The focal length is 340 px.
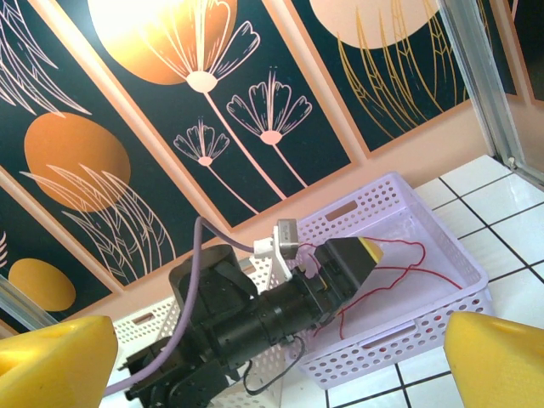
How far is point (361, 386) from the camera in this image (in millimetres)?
424

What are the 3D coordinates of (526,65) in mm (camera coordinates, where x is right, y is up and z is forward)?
(383, 214, 501)

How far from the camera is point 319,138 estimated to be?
68.4 cm

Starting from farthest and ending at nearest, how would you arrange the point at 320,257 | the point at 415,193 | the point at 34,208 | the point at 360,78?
the point at 34,208
the point at 360,78
the point at 415,193
the point at 320,257

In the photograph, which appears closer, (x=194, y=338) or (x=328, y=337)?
(x=194, y=338)

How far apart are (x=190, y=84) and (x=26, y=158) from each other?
40.7 cm

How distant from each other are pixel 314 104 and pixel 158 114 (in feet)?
1.02

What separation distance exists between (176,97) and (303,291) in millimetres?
481

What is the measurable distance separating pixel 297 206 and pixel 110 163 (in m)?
0.42

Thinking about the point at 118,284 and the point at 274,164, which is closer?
the point at 274,164

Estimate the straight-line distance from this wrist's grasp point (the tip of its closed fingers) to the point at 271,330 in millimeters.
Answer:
262

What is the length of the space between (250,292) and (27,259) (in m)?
0.79

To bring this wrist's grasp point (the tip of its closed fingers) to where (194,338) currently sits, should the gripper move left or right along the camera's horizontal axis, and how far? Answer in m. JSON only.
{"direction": "left", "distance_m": 0.075}

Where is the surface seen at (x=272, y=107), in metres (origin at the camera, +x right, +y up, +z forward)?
(0.001, 0.196, 0.659)

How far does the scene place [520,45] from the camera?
1.616ft

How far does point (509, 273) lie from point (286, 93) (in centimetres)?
46.8

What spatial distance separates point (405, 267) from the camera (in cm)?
53.7

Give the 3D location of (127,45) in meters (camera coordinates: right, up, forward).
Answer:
(-0.266, 0.299, 0.615)

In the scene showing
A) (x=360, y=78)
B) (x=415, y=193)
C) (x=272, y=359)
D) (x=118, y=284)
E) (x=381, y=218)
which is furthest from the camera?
(x=118, y=284)

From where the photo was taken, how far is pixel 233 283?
33.0 centimetres

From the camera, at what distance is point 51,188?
75.5cm

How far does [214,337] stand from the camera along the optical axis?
318mm

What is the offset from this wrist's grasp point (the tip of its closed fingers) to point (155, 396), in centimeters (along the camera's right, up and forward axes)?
(-10.2, -12.7, 19.1)

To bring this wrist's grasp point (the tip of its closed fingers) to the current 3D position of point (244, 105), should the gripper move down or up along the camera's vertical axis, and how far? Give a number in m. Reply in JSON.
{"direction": "up", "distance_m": 0.234}

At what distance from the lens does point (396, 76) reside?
2.054 ft

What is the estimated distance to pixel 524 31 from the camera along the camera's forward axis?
18.48 inches
